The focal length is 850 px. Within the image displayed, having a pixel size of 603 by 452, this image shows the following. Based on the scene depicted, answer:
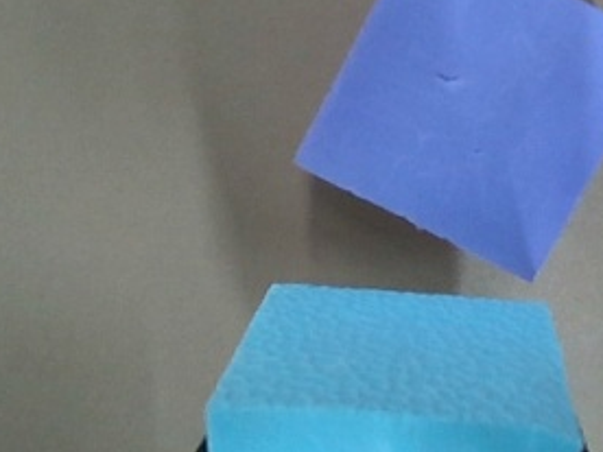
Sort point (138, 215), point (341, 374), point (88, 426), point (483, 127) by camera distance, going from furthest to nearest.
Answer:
1. point (88, 426)
2. point (138, 215)
3. point (483, 127)
4. point (341, 374)

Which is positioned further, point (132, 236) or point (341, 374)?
point (132, 236)

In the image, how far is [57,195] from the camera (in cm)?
25.5

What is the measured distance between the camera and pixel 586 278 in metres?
0.247

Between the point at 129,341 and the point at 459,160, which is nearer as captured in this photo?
the point at 459,160

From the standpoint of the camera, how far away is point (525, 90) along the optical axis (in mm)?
175

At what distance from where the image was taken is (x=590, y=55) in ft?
0.563

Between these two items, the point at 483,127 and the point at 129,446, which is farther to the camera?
the point at 129,446

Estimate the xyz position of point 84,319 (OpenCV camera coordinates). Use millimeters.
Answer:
(-62, 27, 265)

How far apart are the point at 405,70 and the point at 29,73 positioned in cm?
11.8

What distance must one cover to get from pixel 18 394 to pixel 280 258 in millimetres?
89

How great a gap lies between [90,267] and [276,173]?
0.199 ft

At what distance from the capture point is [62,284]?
0.262 m

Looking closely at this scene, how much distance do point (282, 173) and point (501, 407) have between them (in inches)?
4.99

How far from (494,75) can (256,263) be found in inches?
4.13

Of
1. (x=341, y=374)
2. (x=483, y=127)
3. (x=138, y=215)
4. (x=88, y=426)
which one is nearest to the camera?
(x=341, y=374)

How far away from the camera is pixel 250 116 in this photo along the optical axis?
0.243 meters

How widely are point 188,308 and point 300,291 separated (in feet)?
0.300

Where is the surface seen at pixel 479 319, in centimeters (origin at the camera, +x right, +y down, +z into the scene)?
(3.4, 1.8, 16.2)

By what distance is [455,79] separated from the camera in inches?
6.94

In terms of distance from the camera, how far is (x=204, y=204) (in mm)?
251

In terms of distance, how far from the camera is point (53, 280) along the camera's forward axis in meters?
0.262

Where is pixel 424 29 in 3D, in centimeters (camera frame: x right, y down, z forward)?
(2.6, -4.1, 17.4)
